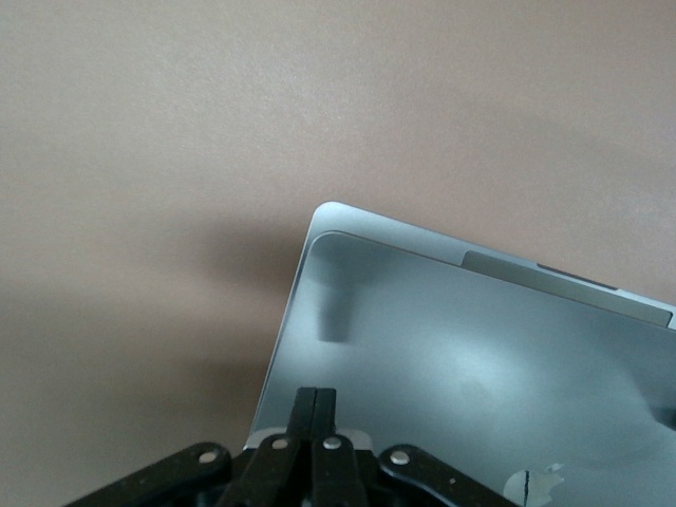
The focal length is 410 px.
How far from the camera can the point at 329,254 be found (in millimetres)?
214

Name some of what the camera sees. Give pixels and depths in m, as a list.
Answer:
- lid (453, 359): 0.232 m

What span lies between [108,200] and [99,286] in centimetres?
4.6

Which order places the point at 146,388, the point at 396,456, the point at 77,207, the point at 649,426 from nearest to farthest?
the point at 396,456
the point at 77,207
the point at 146,388
the point at 649,426

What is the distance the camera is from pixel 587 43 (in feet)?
0.689

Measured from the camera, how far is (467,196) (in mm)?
220

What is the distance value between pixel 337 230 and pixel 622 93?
169mm

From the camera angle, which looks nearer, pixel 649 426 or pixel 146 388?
pixel 146 388

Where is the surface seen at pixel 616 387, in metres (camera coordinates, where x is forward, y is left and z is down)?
(0.246, -0.167, 0.078)

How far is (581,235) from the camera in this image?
229 millimetres

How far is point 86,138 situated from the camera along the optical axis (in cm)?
19.9

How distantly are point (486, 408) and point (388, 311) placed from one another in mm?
86

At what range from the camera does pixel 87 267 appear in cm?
21.1

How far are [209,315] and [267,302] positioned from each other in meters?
0.032

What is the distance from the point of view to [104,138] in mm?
200

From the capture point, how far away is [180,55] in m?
0.196

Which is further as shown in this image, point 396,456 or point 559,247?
point 559,247

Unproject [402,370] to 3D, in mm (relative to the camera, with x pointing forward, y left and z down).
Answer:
(231, -35, 63)
